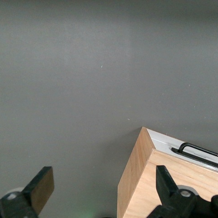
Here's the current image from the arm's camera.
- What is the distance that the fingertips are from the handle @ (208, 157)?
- 44.0 centimetres, roughly.
